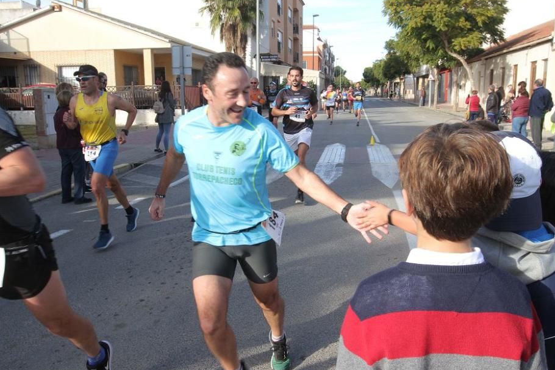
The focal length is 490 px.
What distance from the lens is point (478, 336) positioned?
134 centimetres

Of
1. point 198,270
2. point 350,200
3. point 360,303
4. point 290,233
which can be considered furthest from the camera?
point 350,200

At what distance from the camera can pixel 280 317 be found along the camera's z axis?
9.71 feet

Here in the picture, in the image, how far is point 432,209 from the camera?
4.55 ft

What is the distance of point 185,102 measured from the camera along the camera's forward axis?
85.4 ft

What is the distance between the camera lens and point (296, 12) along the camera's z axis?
2468 inches

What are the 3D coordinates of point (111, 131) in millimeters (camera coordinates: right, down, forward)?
(-1887, -612, 5651)

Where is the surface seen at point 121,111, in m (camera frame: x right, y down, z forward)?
(-7.51, -3.51, 23.79)

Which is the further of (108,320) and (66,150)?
(66,150)

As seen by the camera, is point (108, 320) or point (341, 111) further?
point (341, 111)

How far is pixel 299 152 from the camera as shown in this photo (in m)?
7.78

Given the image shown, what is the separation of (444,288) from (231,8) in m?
33.0

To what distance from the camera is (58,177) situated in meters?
9.89

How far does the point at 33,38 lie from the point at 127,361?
28.7m

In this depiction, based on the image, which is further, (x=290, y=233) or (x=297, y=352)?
(x=290, y=233)

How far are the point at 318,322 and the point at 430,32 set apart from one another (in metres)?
31.0

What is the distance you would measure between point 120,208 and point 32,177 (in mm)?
5505

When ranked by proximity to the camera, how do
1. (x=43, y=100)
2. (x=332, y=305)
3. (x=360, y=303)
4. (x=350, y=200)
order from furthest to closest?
1. (x=43, y=100)
2. (x=350, y=200)
3. (x=332, y=305)
4. (x=360, y=303)

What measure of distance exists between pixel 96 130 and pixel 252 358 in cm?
345

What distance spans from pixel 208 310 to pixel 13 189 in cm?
105

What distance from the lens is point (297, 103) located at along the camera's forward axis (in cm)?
772

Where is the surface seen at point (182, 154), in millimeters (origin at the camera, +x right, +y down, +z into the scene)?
(-575, -185, 2999)

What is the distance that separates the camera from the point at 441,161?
1345 mm
